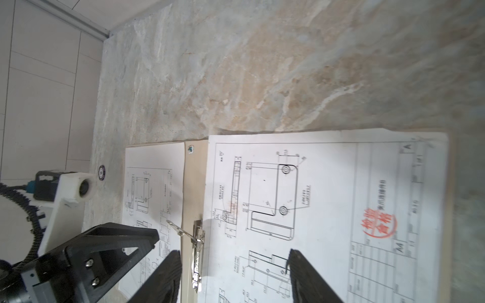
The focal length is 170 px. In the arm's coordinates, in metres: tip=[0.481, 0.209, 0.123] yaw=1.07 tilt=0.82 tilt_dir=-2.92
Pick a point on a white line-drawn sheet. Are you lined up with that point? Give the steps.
White line-drawn sheet: pixel (341, 196)
Spot straight below the gripper: (289, 222)
Gap right in the image ~ 0.049 m
Gap up in the image ~ 0.028 m
Image right, in the arm's axes = (cos(yaw), sin(yaw)) = (cos(1.07), sin(1.07)) = (0.480, 0.877)
Image up, in the arm's axes = (-sin(yaw), cos(yaw)) = (-0.877, 0.480)
Move = gap right * image right + gap up * image up = 0.049 * (0.480, 0.877) + 0.028 * (-0.877, 0.480) = (-0.001, 0.056) m
Goal = tip + move = (0.481, 0.209) + (-0.001, 0.056) = (0.480, 0.265) m
Distance to move = sqrt((-0.001)**2 + 0.056**2) = 0.056 m
Lined up (within 0.02 m)? 0.056 >= 0.02, so no
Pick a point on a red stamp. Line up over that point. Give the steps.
Red stamp: pixel (378, 221)
Spot straight below the gripper: (289, 222)
Gap right in the image ~ 0.073 m
Gap up in the image ~ 0.010 m
Image right, in the arm's axes = (cos(yaw), sin(yaw)) = (cos(1.07), sin(1.07)) = (0.480, 0.877)
Image up, in the arm's axes = (-sin(yaw), cos(yaw)) = (-0.877, 0.480)
Move = gap right * image right + gap up * image up = 0.073 * (0.480, 0.877) + 0.010 * (-0.877, 0.480) = (0.026, 0.069) m
Goal = tip + move = (0.481, 0.209) + (0.026, 0.069) = (0.507, 0.278) m
Distance to move = sqrt(0.026**2 + 0.069**2) = 0.074 m
Lined up before moving (within 0.02 m)? 0.074 >= 0.02, so no
